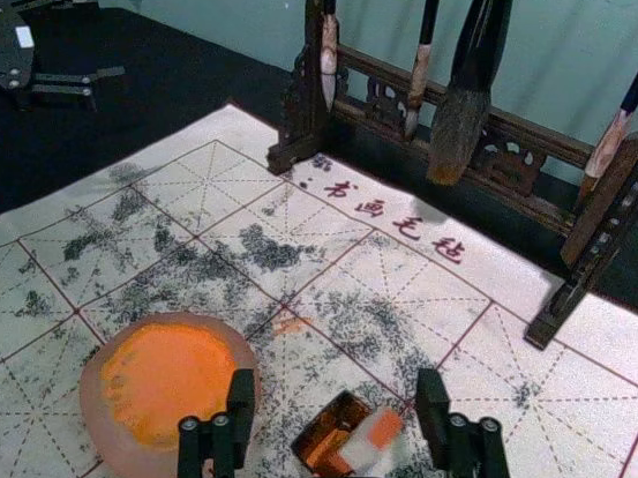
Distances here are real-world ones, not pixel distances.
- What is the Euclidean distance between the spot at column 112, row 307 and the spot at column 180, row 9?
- 50.6 centimeters.
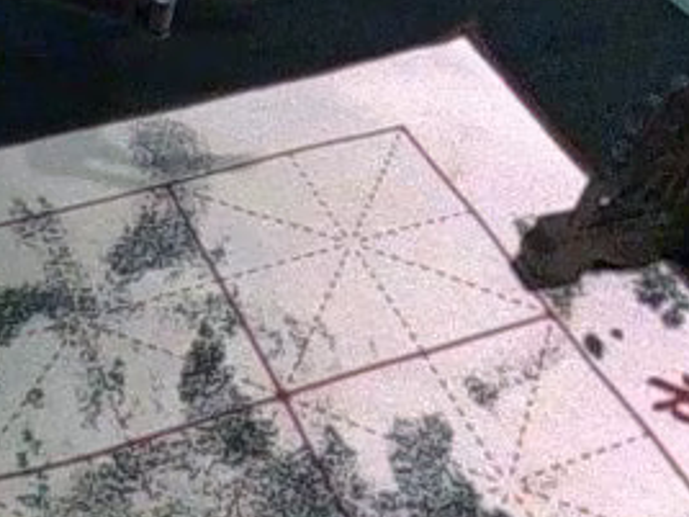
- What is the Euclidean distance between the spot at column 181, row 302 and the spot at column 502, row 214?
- 12.3 centimeters.
